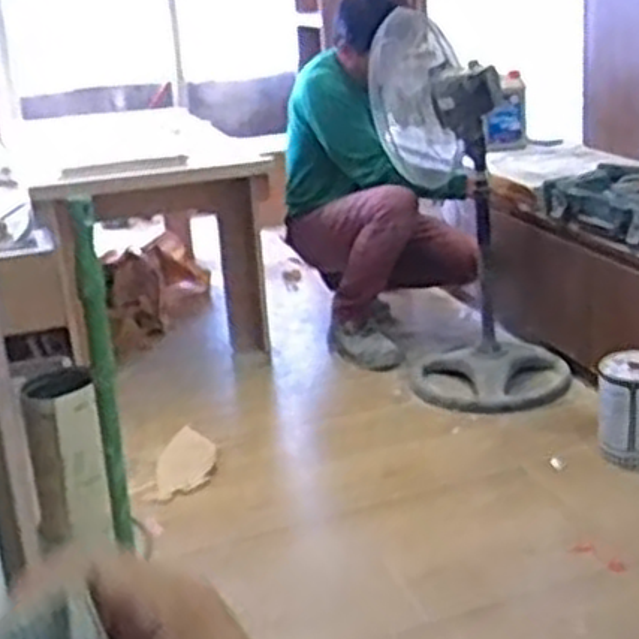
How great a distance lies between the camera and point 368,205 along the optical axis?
2.651 m

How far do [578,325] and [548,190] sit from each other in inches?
17.90

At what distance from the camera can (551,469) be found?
2.066 meters

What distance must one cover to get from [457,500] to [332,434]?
44.6 centimetres

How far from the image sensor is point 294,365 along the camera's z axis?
9.316 ft

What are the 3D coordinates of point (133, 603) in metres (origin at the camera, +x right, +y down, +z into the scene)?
(-0.071, 0.110, 0.400)

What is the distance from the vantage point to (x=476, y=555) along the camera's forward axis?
180.3 centimetres

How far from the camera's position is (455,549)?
1827 millimetres

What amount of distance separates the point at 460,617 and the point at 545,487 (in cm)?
44.4

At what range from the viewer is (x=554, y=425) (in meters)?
2.277

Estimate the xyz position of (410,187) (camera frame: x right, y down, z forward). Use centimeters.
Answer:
(24.4, -35.1, 262.5)

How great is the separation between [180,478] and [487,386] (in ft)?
2.545

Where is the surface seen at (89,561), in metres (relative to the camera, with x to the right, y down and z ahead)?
(-0.089, 0.095, 0.405)

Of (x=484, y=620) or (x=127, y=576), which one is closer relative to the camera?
(x=127, y=576)

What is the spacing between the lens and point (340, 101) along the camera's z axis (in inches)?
102.83

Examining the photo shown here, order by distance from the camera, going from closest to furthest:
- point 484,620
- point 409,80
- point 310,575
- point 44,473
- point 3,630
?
point 3,630 → point 44,473 → point 484,620 → point 310,575 → point 409,80

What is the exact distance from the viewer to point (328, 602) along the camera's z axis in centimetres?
175.8

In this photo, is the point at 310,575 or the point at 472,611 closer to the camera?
the point at 472,611

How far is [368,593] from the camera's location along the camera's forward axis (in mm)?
1749

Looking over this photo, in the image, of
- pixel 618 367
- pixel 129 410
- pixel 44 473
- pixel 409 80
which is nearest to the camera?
pixel 44 473

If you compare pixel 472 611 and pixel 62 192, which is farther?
pixel 62 192

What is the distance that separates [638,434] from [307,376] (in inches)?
40.86
